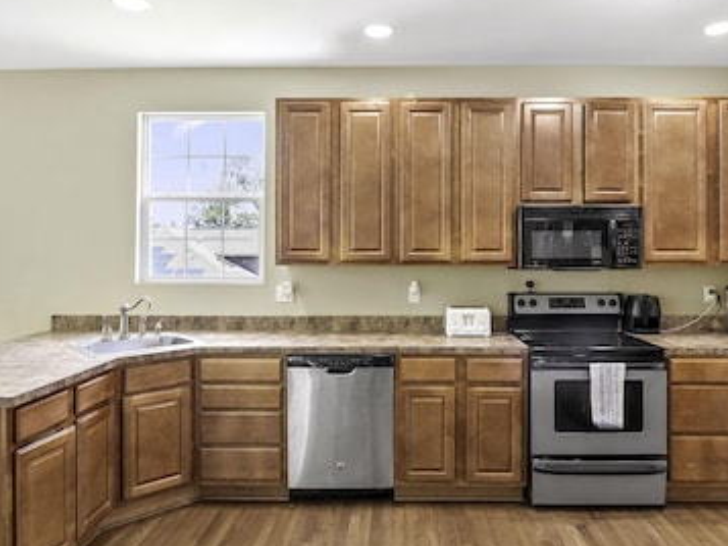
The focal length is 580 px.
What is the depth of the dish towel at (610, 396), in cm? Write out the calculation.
Edge pixels: (607, 362), (607, 429)
Actual size: about 36.7 cm
Apparent size = 429 - 362 = 67 px
Distance = focal length * actual size / apparent size = 580 * 36.7 / 67 = 317.7 cm
